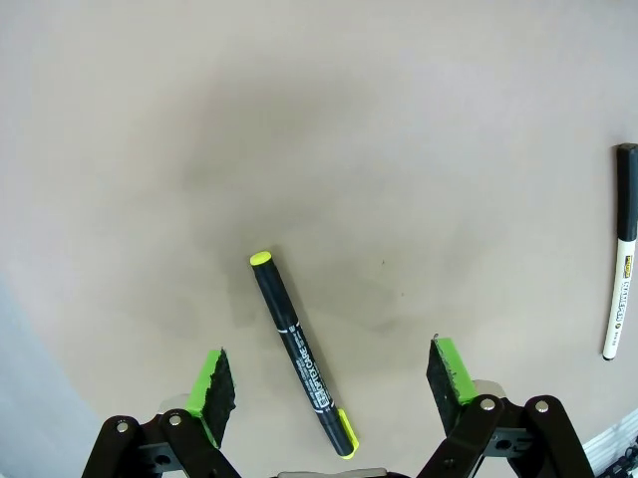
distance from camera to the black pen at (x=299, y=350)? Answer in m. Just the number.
0.154

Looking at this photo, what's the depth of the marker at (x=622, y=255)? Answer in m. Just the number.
0.148

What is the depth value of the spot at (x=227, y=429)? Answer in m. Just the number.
0.185

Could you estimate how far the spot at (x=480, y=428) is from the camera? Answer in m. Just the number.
0.079

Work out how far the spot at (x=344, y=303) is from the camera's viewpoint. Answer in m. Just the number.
0.157

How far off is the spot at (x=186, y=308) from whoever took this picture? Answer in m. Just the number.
0.158

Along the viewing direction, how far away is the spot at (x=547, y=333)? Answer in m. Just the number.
0.167

